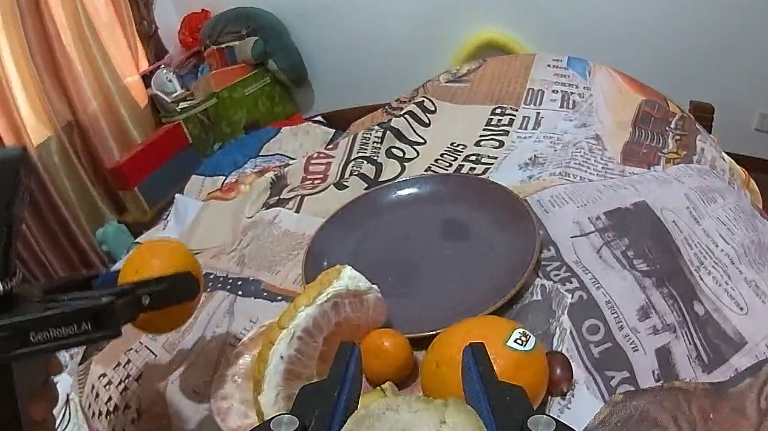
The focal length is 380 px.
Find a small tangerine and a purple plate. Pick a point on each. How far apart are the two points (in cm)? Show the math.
Small tangerine: pixel (386, 356), depth ≈ 21.2 cm
Purple plate: pixel (419, 250), depth ≈ 31.8 cm
Difference in the image plane ≈ 6.8 cm
Depth difference = 31.8 − 21.2 = 10.6 cm
Total distance = √(difference in the image plane² + depth difference²) = √(6.8² + 10.6²) = 12.6 cm
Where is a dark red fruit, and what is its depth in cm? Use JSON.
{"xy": [560, 369], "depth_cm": 18.9}
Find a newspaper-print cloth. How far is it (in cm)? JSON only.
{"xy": [662, 256], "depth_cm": 25.7}
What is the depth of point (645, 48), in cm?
106.4
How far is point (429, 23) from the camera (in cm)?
130.8
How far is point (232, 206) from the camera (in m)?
0.48
